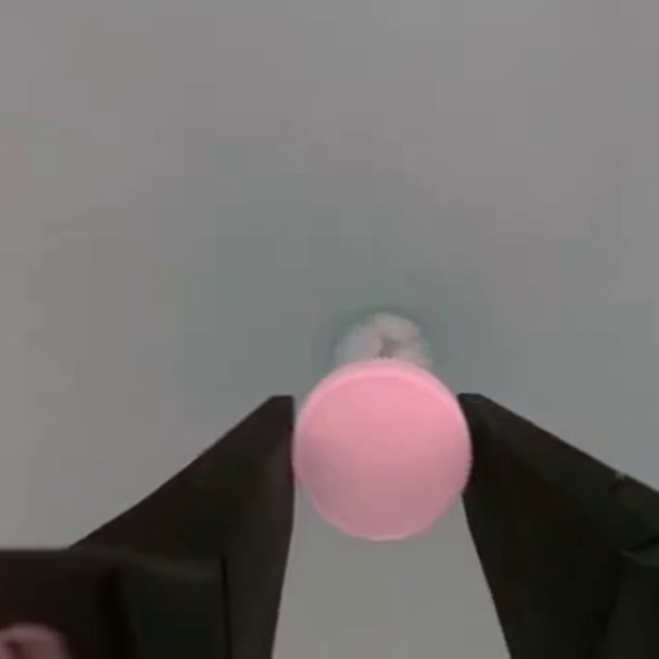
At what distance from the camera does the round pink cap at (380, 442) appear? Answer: 8.9 cm
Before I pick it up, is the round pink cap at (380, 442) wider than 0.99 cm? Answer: Yes
